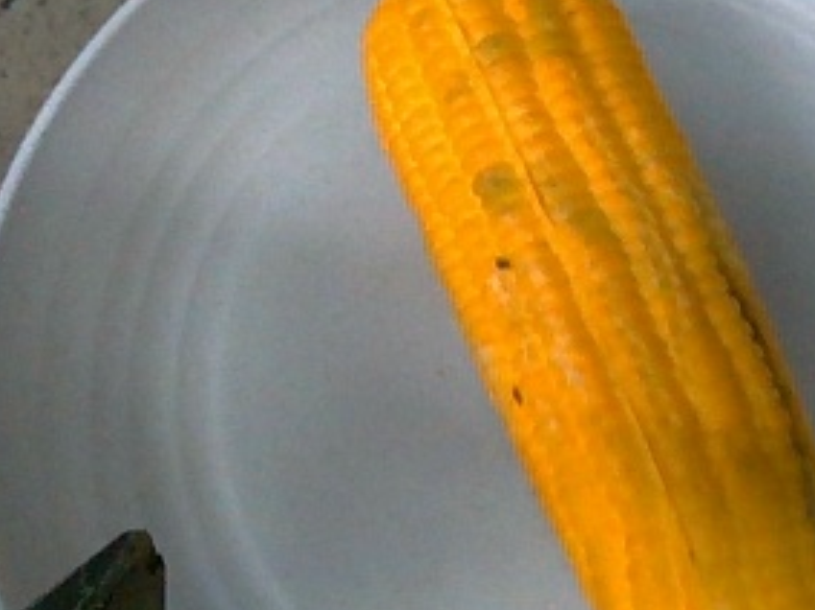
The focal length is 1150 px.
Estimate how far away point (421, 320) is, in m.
0.224
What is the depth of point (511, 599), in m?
0.207
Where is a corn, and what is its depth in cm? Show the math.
Position in the image: (609, 335)
Edge pixels: (498, 411), (751, 293)
Size in the image = √((751 - 498)² + (411 - 293)²) = 279 px
Physical size ≈ 4.6 cm
Depth = focal length × physical size / size in the image = 1150 × 4.6 / 279 = 19.0 cm
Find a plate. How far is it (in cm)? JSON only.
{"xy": [223, 407], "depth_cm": 21.6}
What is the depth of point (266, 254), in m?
0.226
